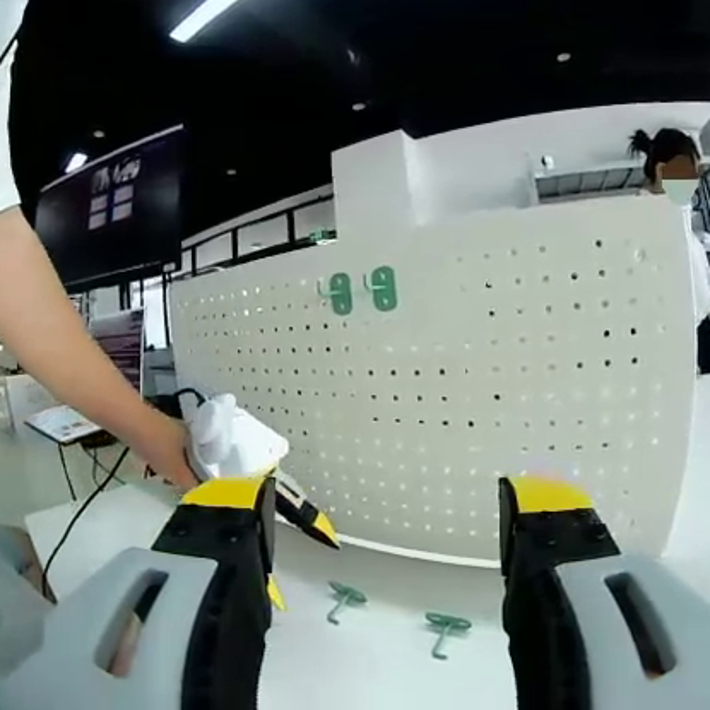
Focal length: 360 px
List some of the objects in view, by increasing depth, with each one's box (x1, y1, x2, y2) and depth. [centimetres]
- green metal hook: [327, 582, 368, 624]; 28.6 cm
- white pegboard: [169, 197, 695, 559]; 34.7 cm
- green metal hook: [363, 265, 399, 311]; 36.3 cm
- green metal hook: [317, 272, 352, 317]; 38.7 cm
- black television screen: [36, 127, 183, 291]; 67.3 cm

